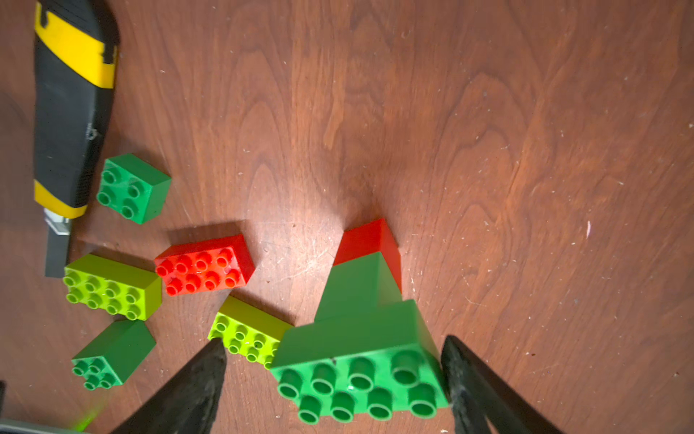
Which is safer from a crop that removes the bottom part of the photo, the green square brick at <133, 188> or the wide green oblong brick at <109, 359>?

The green square brick

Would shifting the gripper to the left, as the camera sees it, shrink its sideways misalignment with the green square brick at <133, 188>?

Yes

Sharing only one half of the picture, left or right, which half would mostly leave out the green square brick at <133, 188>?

Right

